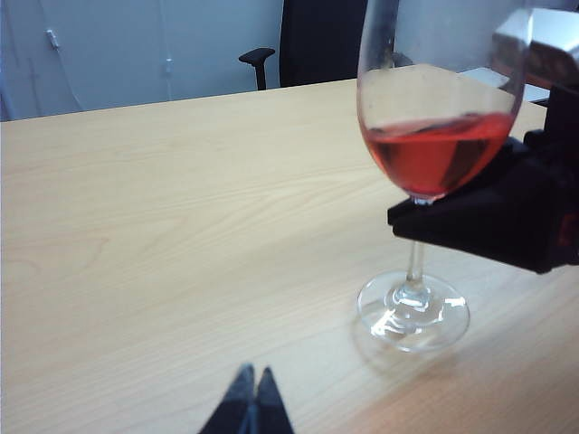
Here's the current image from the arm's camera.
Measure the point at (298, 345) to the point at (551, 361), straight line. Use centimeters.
16.8
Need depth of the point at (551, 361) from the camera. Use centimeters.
27.3
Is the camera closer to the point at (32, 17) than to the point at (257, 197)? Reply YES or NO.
NO
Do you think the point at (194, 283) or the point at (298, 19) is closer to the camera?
point at (194, 283)
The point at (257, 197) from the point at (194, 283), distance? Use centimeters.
14.4
